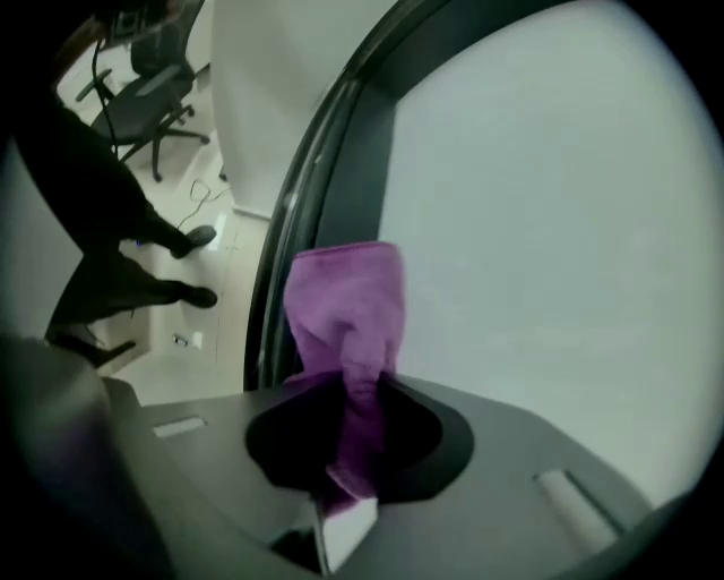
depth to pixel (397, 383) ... 8.1 cm
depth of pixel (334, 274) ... 10.9 cm
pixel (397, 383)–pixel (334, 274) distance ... 7.4 cm
